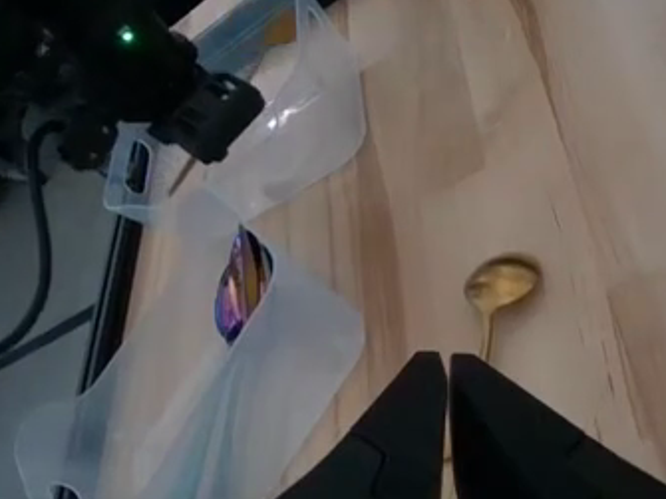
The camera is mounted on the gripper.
Along the optical axis, what's the offset from the spot at pixel (26, 58) to the spot at pixel (14, 366)?
(A) 4.1 metres
(B) 2.3 metres
(C) 13.1 metres
(D) 7.4 metres

B

Which one is deeper in the image, the spot at pixel (189, 30) or the spot at pixel (46, 374)?
(A) the spot at pixel (189, 30)
(B) the spot at pixel (46, 374)

B

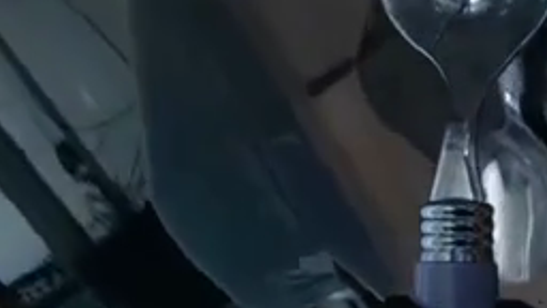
Which one is deeper in the image, the spot at pixel (276, 108) or the spot at pixel (84, 67)?
(A) the spot at pixel (84, 67)
(B) the spot at pixel (276, 108)

A

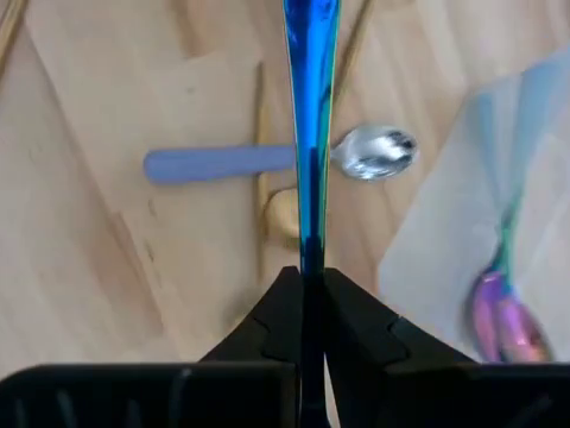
Which one is deeper in the image, the iridescent blue spoon near (306, 131) or the silver spoon near (374, 151)?
(A) the silver spoon
(B) the iridescent blue spoon

A

